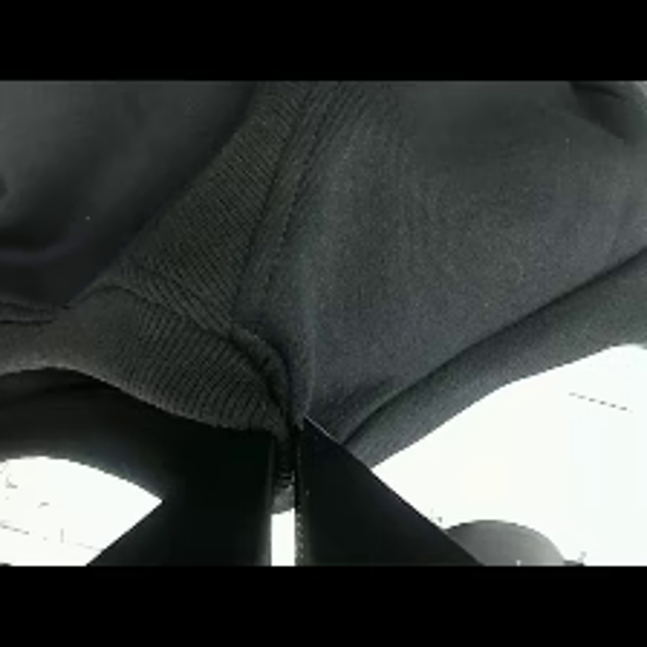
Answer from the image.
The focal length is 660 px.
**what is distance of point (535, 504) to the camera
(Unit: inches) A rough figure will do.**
Close to 16 inches.

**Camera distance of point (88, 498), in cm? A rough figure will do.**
Maybe 44 centimetres.

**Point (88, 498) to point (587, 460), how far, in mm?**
I get 315 millimetres.

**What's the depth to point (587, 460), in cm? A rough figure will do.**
Roughly 39 centimetres.

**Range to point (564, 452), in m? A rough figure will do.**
Roughly 0.39 metres.

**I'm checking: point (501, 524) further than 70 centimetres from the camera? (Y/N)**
N

